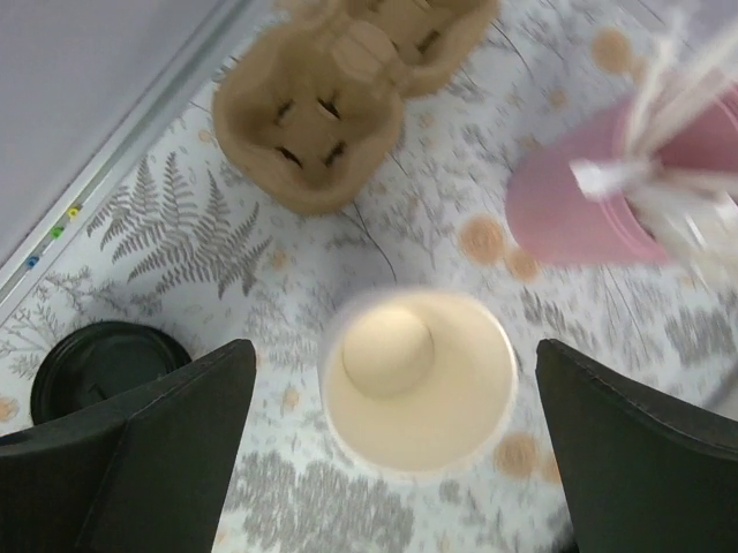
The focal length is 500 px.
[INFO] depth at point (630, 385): 0.100 metres
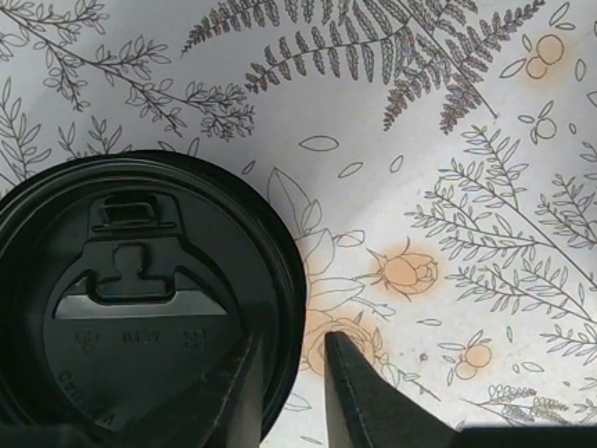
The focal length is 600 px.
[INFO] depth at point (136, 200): 0.158 metres
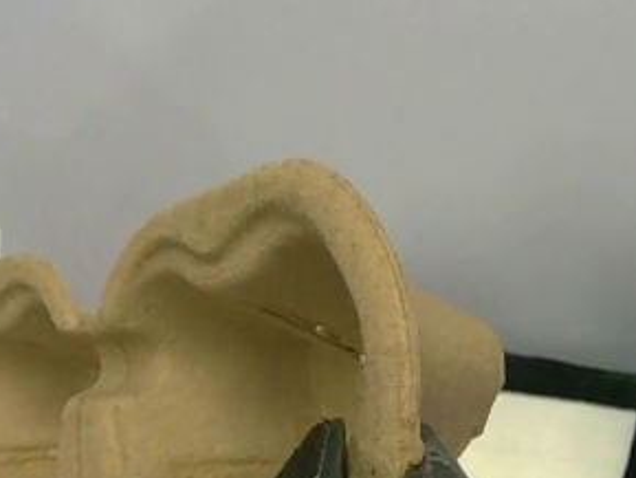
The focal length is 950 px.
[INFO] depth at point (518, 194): 0.801 metres
